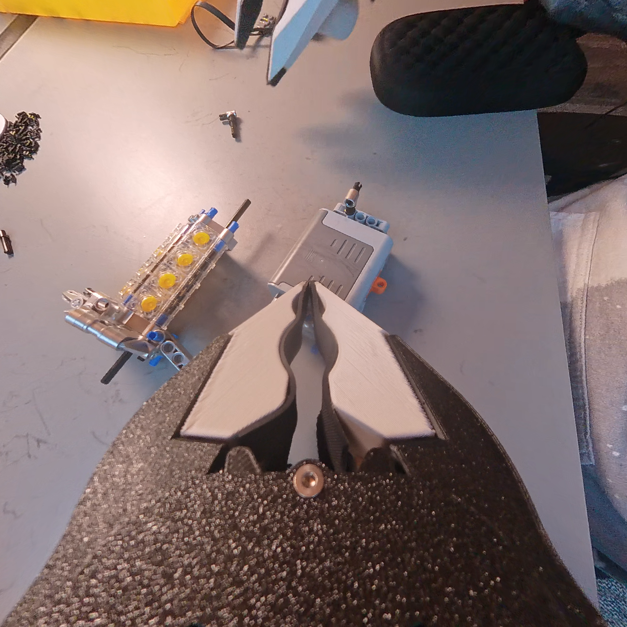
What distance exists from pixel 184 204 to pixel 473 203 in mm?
235

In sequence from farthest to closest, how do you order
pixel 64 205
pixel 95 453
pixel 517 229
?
pixel 64 205 → pixel 517 229 → pixel 95 453

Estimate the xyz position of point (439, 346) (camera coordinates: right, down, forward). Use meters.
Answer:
(0.082, 0.022, 0.171)

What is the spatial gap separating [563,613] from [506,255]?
0.201 metres

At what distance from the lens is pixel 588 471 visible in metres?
0.160

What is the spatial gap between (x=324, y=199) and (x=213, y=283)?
0.367ft

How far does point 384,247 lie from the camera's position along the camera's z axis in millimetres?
163

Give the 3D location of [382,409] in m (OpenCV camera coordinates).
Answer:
(0.019, 0.026, 0.070)

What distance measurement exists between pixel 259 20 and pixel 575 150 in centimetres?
40.0

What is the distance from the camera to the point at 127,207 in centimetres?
22.4

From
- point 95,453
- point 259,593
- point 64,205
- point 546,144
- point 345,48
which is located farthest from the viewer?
point 546,144

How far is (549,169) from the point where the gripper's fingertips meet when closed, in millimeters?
376

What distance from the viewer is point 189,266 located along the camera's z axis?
0.508 ft

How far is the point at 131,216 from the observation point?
221 mm

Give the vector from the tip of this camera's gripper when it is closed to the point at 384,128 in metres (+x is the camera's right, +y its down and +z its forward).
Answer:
(0.064, -0.154, 0.086)

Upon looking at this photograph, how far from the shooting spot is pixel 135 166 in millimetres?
240

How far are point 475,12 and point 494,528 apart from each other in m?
0.403

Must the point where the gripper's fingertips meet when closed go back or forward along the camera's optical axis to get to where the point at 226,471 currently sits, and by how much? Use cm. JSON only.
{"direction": "back", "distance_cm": 9.4}

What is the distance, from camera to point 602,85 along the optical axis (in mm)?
1262

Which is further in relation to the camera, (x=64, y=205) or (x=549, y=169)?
(x=549, y=169)

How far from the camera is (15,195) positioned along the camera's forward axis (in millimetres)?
235

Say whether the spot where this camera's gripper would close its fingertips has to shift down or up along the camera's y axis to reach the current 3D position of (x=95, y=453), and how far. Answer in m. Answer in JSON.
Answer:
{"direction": "down", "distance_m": 0.100}

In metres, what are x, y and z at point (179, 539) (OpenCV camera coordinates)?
(-0.023, 0.038, 0.044)

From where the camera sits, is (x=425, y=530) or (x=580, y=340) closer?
(x=425, y=530)

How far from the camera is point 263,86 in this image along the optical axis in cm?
26.7

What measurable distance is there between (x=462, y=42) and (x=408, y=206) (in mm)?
176

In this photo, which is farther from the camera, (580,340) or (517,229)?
(517,229)
